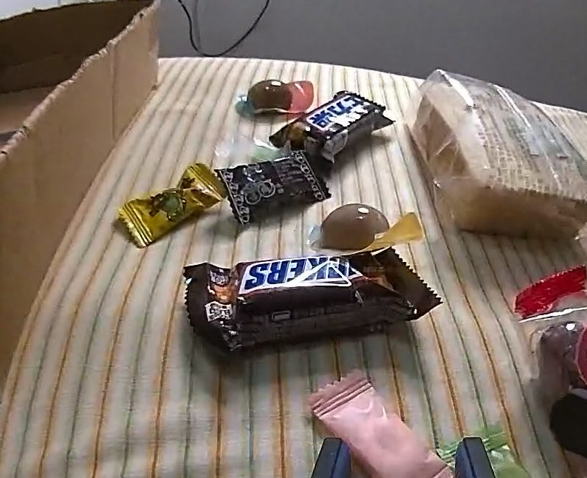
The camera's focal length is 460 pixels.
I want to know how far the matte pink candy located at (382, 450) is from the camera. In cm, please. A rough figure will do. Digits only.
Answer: 12
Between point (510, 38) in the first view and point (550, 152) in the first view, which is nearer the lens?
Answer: point (550, 152) in the first view
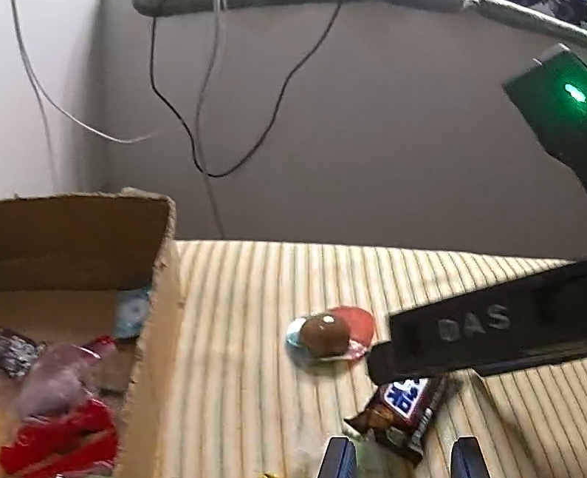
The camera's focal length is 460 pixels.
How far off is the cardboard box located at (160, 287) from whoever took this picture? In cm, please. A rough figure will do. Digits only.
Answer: 18
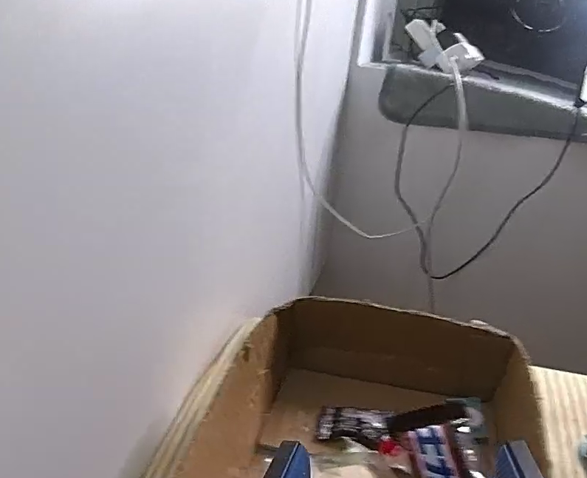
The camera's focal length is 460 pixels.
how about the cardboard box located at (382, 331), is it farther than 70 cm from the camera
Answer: no
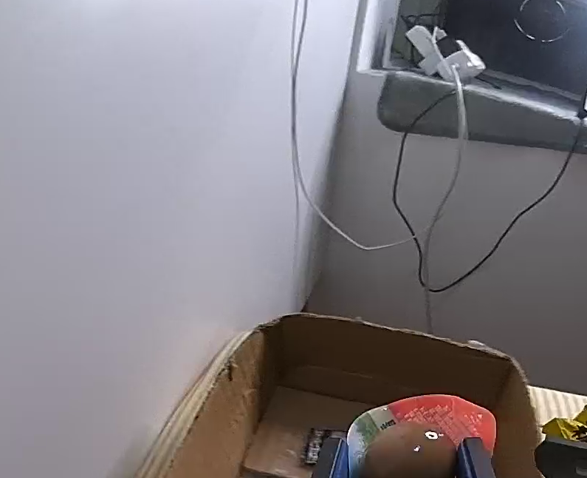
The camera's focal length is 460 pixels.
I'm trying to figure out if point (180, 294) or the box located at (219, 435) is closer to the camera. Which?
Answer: box located at (219, 435)
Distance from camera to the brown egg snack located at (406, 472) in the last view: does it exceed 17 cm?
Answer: no
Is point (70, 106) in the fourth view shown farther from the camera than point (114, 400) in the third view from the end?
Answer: no
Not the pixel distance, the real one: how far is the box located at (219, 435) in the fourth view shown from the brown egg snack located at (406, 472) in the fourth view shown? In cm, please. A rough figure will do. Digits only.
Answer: 15
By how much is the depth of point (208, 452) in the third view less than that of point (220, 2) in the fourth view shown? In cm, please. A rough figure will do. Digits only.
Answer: 5
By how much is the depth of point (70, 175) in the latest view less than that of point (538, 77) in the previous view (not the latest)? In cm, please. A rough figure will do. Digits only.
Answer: 101
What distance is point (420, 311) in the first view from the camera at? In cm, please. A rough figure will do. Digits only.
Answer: 15
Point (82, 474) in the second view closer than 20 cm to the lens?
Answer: yes
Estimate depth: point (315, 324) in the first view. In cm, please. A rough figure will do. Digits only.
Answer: 14
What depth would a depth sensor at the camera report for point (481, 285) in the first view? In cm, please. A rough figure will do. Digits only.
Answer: 18
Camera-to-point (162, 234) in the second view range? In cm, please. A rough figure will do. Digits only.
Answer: 24
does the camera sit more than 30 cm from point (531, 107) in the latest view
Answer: yes
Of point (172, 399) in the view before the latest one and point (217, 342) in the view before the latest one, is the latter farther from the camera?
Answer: yes
